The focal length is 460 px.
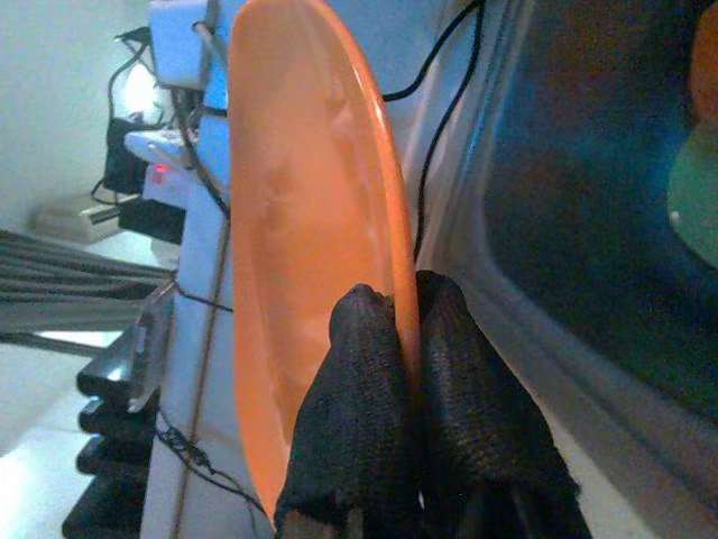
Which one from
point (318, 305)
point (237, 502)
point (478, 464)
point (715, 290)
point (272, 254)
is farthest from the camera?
point (237, 502)

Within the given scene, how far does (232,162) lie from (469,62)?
0.885 ft

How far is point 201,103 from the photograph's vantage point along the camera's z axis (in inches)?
15.71

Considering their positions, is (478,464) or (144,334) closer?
(478,464)

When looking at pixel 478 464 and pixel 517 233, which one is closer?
pixel 478 464

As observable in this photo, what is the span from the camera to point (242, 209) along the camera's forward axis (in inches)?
9.59

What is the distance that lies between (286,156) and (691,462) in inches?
6.98

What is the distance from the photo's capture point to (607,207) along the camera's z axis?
13.47 inches

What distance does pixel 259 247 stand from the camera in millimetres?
237

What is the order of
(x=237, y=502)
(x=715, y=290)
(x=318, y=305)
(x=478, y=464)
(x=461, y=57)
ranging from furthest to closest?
(x=237, y=502) → (x=461, y=57) → (x=715, y=290) → (x=318, y=305) → (x=478, y=464)

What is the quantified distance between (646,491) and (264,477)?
0.166 metres

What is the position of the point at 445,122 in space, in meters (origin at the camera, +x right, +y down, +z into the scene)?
(0.079, -0.141, 0.421)

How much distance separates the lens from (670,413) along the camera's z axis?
0.499 ft

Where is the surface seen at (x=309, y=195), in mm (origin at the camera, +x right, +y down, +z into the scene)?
(-21, -31, 179)

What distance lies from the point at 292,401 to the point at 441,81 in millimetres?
327

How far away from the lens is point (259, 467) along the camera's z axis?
23.1cm

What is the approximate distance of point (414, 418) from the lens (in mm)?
67

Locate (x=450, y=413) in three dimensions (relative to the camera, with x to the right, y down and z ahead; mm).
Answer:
(12, 19, 61)

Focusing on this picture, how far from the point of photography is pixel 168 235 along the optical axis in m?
0.491

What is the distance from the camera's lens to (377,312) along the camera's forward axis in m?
0.078

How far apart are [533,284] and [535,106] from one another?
0.155 m

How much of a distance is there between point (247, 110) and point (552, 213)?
0.236 metres

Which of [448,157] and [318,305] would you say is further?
[448,157]
